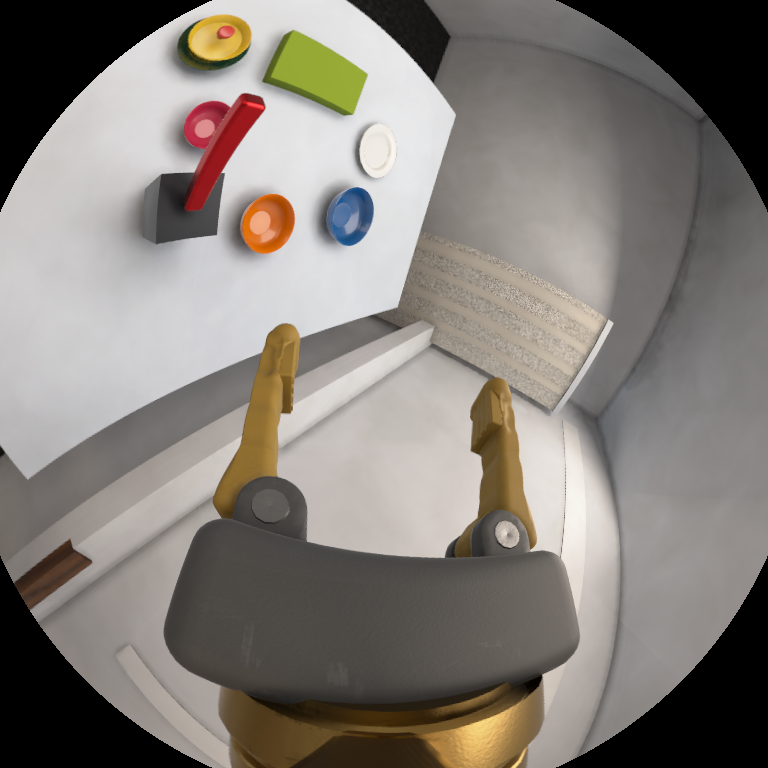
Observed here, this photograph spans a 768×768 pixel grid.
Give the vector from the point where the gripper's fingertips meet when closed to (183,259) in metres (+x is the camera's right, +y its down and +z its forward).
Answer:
(-0.395, -0.235, 0.206)

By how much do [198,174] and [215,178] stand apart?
0.021 metres

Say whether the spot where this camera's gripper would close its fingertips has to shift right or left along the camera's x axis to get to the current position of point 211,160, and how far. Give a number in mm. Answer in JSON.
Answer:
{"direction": "left", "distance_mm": 169}

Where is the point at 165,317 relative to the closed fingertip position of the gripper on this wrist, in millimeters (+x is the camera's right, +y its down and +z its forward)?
(-448, -128, 232)

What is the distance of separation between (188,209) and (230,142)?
0.348ft

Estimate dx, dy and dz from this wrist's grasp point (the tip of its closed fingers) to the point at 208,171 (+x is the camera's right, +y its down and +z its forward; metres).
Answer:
(-0.180, -0.205, 0.009)

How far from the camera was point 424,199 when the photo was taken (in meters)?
0.912

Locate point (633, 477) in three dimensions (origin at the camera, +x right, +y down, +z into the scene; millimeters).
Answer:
(1397, 523, 854)

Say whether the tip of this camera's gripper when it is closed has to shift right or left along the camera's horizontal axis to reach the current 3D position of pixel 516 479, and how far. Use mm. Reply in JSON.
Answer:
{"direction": "right", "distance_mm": 44}

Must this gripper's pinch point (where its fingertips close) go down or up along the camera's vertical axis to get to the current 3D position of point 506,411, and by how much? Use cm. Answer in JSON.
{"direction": "down", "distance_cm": 2.0}

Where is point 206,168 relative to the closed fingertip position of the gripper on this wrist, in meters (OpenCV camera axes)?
(-0.179, -0.205, 0.004)

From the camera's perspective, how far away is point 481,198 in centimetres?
148.9

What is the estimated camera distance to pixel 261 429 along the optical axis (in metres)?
0.071

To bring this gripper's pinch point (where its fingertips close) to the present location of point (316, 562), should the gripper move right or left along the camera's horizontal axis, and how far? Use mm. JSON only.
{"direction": "left", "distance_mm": 16}

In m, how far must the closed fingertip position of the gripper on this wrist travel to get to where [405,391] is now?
1.138

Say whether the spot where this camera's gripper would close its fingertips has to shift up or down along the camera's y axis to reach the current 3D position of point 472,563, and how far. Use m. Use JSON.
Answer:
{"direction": "down", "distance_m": 0.044}

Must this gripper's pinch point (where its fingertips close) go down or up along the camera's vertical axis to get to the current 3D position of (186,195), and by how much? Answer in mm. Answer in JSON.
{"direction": "up", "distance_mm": 208}

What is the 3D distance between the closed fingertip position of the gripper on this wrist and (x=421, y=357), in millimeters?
1505

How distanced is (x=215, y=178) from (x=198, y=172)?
0.022 meters

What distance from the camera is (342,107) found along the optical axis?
13.33 inches
